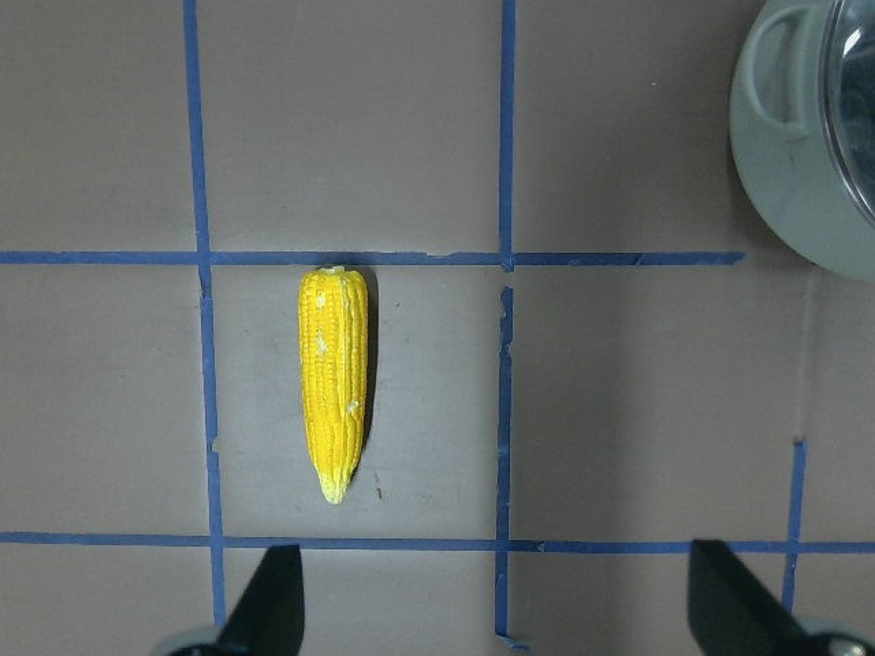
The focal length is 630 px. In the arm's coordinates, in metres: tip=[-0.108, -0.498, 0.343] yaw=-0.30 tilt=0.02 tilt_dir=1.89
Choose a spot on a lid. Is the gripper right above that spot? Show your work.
Lid: pixel (849, 140)
Where the gripper would land: (466, 361)
Gap right in the image ≈ 0.215 m
Gap up in the image ≈ 0.141 m
Image right, in the arm's axes = (cos(yaw), sin(yaw)) = (cos(-0.30), sin(-0.30)) = (0.955, -0.296)
Image up, in the arm's axes = (-sin(yaw), cos(yaw)) = (0.296, 0.955)
Move = gap right × image right + gap up × image up = 0.215 × (0.955, -0.296) + 0.141 × (0.296, 0.955) = (0.247, 0.071) m
Goal = tip + move = (-0.108, -0.498) + (0.247, 0.071) = (0.139, -0.427) m
Length of the move = √(0.247² + 0.071²) = 0.257 m
Lined up (within 0.02 m)? 0.257 ≥ 0.02, so no
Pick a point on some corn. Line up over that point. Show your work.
Corn: pixel (332, 301)
Where the gripper would land: (466, 361)
Gap right in the image ≈ -0.096 m
Gap up in the image ≈ 0.053 m
Image right, in the arm's axes = (cos(yaw), sin(yaw)) = (cos(-0.30), sin(-0.30)) = (0.955, -0.296)
Image up, in the arm's axes = (-sin(yaw), cos(yaw)) = (0.296, 0.955)
Move = gap right × image right + gap up × image up = -0.096 × (0.955, -0.296) + 0.053 × (0.296, 0.955) = (-0.076, 0.079) m
Goal = tip + move = (-0.108, -0.498) + (-0.076, 0.079) = (-0.184, -0.419) m
Length of the move = √((-0.076)² + 0.079²) = 0.110 m
Lined up already (within 0.02 m)? 0.110 ≥ 0.02, so no
